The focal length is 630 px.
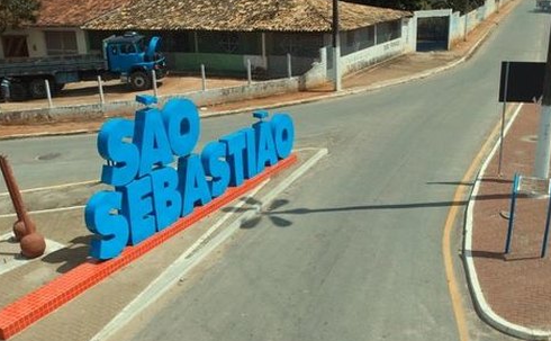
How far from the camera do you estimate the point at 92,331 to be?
340 inches

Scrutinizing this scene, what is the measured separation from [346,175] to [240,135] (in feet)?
10.3

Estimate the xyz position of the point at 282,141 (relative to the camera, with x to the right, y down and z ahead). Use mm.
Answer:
(199, -750, 16471)

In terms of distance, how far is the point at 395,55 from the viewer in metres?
41.6

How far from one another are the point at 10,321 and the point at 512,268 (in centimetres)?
752

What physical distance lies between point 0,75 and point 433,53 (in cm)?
2726

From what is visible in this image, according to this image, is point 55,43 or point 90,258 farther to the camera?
point 55,43

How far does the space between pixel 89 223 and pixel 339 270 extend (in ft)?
13.3

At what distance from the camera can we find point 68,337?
28.0 ft

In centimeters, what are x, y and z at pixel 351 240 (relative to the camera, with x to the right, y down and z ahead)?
(141, 130, 1155)

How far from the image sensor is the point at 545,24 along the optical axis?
61.8 m

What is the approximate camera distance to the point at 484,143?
18.4 metres

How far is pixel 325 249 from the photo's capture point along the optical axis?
36.8 ft

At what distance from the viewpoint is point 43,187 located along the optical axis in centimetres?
1640

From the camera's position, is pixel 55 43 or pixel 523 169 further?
pixel 55 43

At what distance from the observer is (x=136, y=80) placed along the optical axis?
31755mm

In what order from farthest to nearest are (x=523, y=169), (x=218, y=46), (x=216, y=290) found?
(x=218, y=46)
(x=523, y=169)
(x=216, y=290)

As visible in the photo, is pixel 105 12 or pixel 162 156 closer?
pixel 162 156

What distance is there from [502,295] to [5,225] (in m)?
10.2

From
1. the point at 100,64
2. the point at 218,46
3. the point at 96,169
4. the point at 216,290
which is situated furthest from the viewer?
the point at 218,46

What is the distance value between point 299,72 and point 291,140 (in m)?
18.3

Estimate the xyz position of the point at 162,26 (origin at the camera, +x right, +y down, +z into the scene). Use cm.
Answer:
(-634, -807, 3653)

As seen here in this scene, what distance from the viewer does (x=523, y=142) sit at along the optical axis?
59.1 feet
